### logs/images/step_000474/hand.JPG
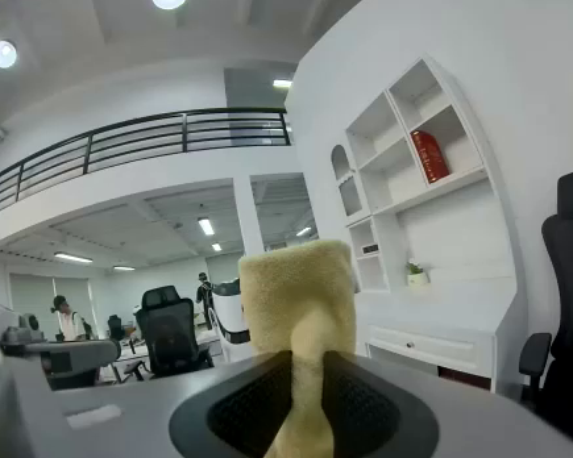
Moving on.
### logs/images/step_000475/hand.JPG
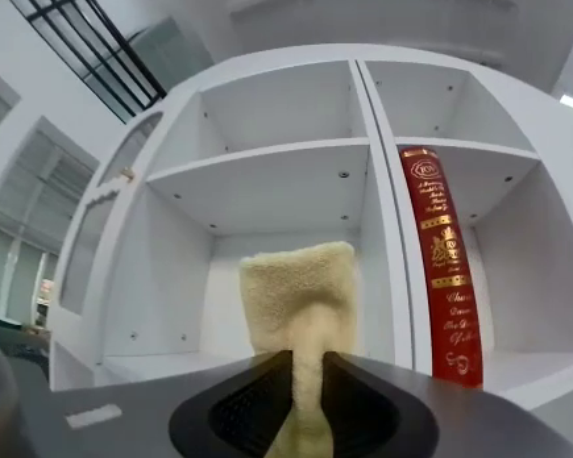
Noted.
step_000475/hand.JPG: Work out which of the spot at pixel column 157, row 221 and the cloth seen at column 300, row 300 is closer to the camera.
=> cloth seen at column 300, row 300
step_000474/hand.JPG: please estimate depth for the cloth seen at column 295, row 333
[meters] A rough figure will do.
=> 0.1
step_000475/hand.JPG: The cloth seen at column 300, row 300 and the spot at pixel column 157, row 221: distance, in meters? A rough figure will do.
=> 0.4
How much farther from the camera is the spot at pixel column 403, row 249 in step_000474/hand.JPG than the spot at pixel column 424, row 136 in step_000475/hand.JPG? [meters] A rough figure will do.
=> 0.7
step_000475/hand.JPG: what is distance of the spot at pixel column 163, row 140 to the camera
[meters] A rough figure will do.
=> 0.4
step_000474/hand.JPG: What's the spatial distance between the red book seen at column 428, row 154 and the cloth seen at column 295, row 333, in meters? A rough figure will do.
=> 1.0
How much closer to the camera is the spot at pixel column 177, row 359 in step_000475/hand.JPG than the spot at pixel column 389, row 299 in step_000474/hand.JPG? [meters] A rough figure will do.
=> 0.6
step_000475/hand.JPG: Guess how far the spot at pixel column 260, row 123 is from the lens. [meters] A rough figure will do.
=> 0.6
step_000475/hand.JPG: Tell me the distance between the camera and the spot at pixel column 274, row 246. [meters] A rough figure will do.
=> 0.5
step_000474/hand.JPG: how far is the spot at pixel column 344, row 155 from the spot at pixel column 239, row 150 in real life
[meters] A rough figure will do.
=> 1.8
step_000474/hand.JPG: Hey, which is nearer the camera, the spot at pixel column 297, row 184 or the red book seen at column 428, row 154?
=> red book seen at column 428, row 154
